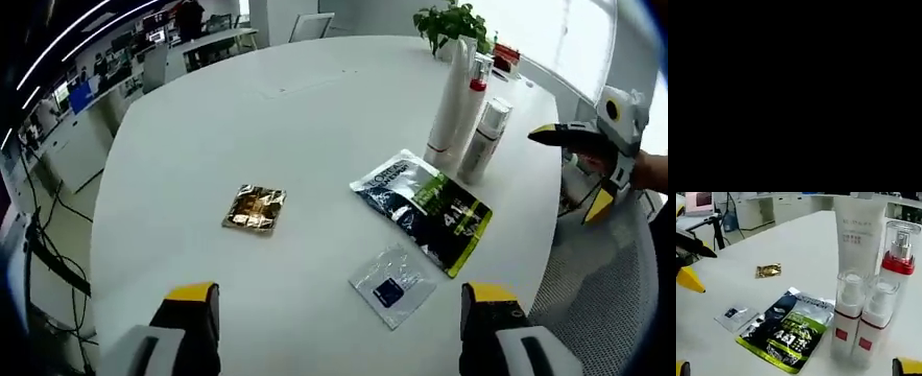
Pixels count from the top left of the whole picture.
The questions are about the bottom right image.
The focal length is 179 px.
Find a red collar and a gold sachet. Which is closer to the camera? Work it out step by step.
Red collar: pixel (898, 265), depth ≈ 16.1 cm
Gold sachet: pixel (768, 271), depth ≈ 45.2 cm
Compare the depths: 16.1 < 45.2
Closer to the camera: red collar
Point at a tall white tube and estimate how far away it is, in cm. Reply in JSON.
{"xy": [859, 238], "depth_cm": 18.6}
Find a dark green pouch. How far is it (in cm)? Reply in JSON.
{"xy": [786, 330], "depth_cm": 27.0}
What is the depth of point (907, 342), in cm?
21.8
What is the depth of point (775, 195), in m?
3.04
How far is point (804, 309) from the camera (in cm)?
30.8
